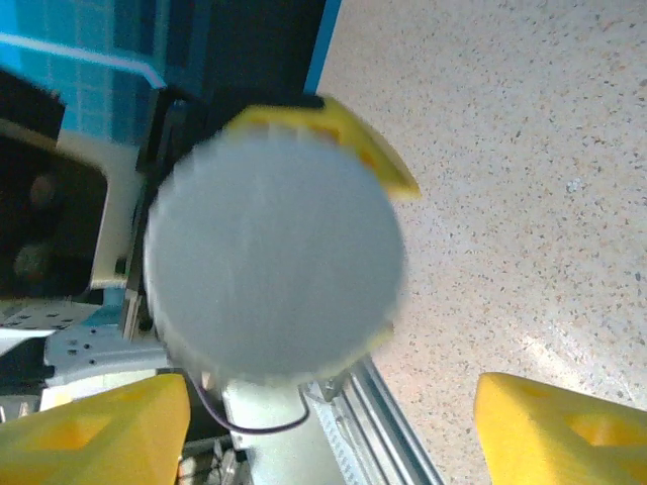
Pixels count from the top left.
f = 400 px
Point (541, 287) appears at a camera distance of 29.2 centimeters.
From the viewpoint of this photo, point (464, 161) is 36.1 centimeters away.
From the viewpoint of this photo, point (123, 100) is 60.5 centimeters away.
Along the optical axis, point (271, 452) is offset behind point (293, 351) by 68.8 centimeters.
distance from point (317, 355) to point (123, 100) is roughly 66.9 centimeters
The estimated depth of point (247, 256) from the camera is 6.4 centimeters.
